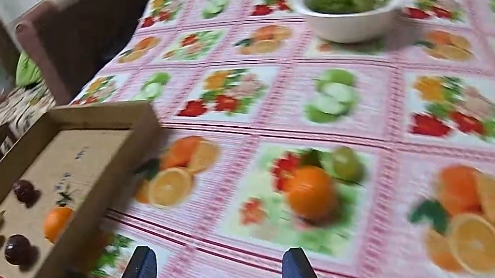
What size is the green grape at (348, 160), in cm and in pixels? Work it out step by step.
Real size ~ 2.5 cm
Endpoints: (348, 147), (348, 183)
Apparent size = 183 - 147 = 36 px
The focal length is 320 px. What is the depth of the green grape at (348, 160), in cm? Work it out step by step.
Distance = focal length * real size / apparent size = 320 * 2.5 / 36 = 22.2 cm
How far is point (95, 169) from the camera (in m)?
0.330
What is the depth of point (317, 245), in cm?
19.6
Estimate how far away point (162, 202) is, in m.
0.269
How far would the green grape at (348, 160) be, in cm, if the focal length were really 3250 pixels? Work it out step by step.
Distance = focal length * real size / apparent size = 3250 * 2.5 / 36 = 225.7 cm
